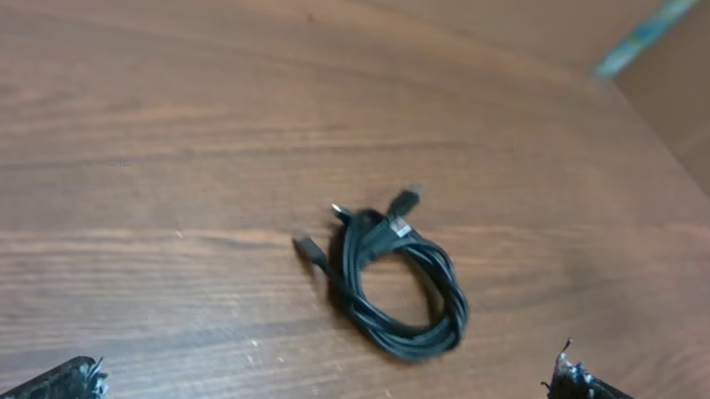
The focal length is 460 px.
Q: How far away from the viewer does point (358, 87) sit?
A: Its depth is about 20.6 inches.
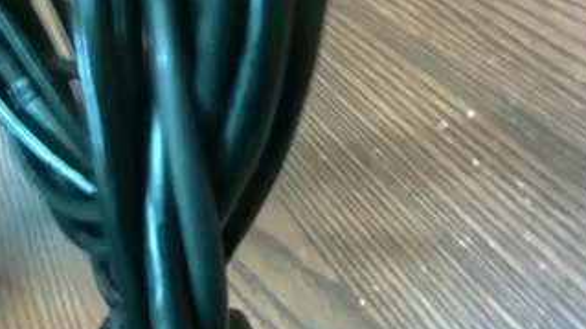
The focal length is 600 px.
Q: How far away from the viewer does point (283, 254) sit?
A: Its depth is about 10.0 inches.
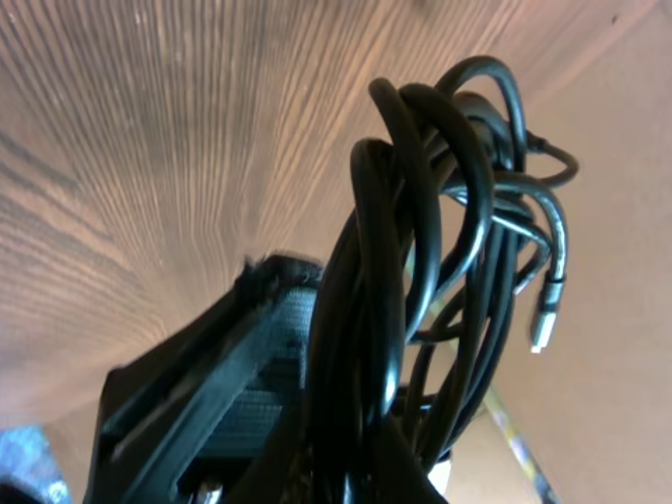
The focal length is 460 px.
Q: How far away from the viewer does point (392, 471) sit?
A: Its depth is about 2.4 inches.
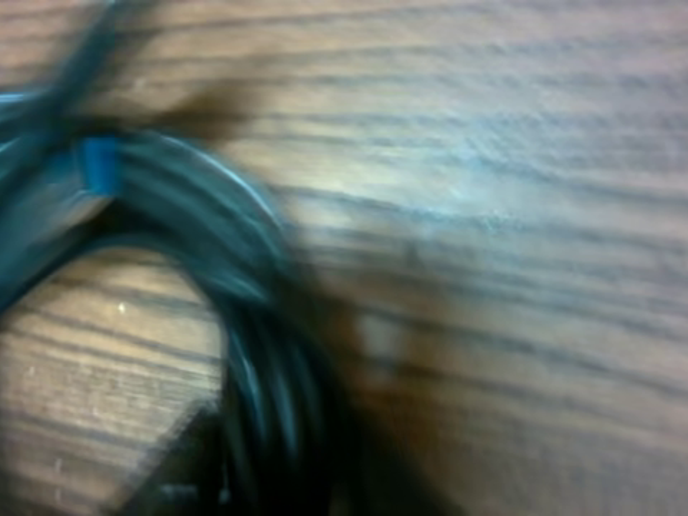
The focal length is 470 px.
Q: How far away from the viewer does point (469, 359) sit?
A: Its depth is about 3.8 inches.
